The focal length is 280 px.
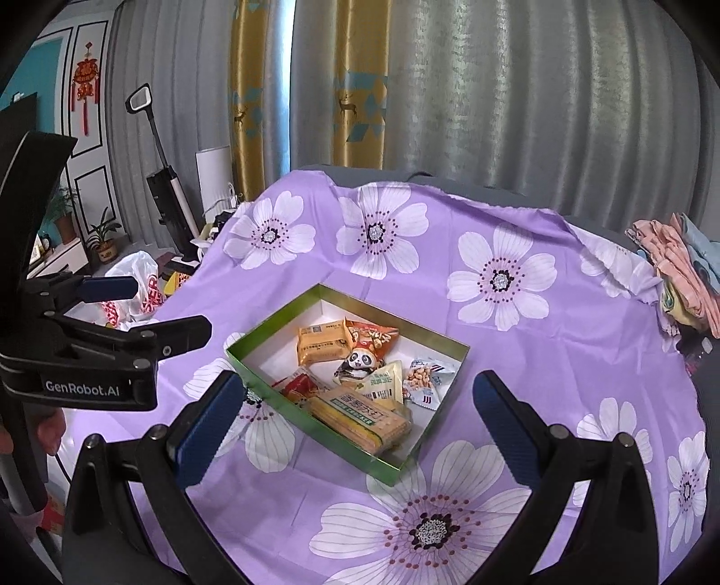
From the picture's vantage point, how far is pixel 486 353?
0.426 m

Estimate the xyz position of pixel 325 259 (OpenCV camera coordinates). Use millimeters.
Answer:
(-89, -86, 683)

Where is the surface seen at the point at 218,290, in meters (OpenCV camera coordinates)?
(-0.311, -0.006, 0.544)

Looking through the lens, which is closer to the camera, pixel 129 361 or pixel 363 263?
pixel 129 361

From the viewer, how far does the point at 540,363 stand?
0.392 metres

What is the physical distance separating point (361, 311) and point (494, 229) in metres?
0.338

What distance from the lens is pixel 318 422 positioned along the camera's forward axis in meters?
0.261

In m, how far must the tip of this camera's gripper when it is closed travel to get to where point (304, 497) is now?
0.232

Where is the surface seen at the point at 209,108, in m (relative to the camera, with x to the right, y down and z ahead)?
(-0.757, -0.923, 0.992)

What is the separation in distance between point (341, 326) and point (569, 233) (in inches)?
19.41

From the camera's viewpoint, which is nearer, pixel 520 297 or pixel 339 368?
pixel 339 368

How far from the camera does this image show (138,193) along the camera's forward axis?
1.457 metres

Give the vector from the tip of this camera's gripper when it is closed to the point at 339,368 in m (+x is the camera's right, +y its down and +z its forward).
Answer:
(-0.033, 0.070, 0.257)

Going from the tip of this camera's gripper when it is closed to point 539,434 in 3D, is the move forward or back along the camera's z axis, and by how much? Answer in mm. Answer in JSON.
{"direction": "back", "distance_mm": 63}

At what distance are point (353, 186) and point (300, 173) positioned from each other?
21.0 centimetres

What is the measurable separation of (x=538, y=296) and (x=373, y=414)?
43.6 centimetres

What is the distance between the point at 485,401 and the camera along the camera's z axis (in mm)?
99

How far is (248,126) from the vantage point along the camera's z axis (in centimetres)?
100.1

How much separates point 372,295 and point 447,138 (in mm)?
685

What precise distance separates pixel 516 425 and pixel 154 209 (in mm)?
2183

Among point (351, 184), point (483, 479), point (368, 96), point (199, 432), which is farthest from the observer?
point (368, 96)

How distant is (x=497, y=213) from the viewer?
1.598ft

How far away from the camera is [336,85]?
32.62 inches

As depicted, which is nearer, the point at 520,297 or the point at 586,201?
the point at 520,297

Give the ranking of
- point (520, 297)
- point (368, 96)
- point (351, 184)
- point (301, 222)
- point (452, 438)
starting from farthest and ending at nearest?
point (368, 96) → point (301, 222) → point (351, 184) → point (520, 297) → point (452, 438)

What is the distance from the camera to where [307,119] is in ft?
3.037

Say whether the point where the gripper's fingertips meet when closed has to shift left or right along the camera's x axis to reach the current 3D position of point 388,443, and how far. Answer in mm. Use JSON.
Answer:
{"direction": "right", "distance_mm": 25}
